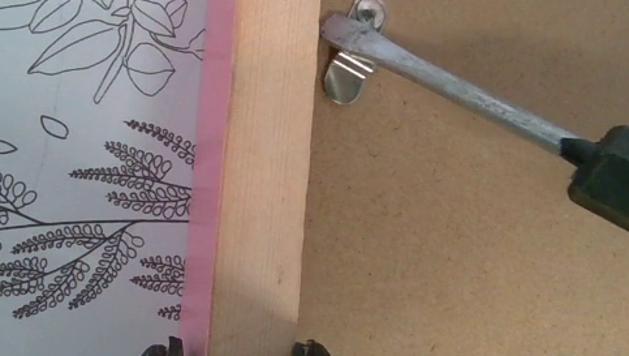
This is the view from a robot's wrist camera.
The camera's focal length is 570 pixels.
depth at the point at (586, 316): 13.7 centimeters
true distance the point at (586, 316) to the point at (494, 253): 2.9 centimeters
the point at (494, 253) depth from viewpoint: 12.7 centimeters
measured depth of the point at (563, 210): 13.4 centimeters
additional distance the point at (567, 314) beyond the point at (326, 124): 2.1 centimeters
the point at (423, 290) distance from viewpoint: 12.0 centimeters
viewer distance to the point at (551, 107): 13.5 centimeters
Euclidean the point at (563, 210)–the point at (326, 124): 5.9 centimeters
